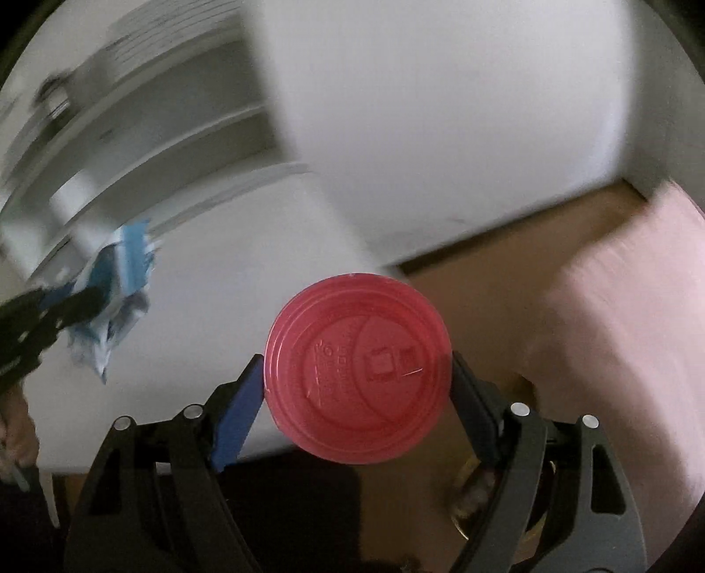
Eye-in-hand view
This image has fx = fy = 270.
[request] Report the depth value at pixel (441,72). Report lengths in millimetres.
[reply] 558 millimetres
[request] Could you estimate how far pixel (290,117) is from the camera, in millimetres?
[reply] 539 millimetres
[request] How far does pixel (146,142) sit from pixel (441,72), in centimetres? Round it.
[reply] 77 centimetres
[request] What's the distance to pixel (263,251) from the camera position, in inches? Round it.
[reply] 11 inches
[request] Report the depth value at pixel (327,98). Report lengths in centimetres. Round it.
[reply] 54 centimetres
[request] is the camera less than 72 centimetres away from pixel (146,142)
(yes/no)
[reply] yes
